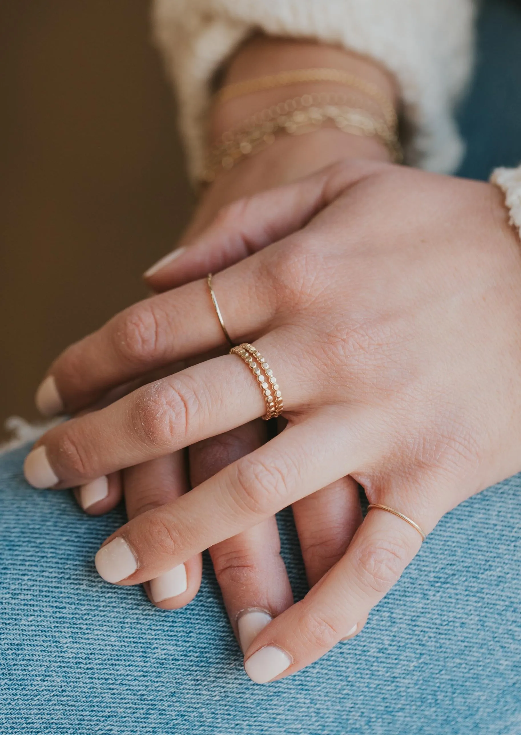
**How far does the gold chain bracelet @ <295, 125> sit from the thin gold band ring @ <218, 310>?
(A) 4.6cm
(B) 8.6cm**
B

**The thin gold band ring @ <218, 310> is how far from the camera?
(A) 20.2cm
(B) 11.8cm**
A

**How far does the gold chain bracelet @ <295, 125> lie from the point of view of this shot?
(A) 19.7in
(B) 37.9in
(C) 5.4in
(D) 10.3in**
D

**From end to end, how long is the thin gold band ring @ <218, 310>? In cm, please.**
1.7cm

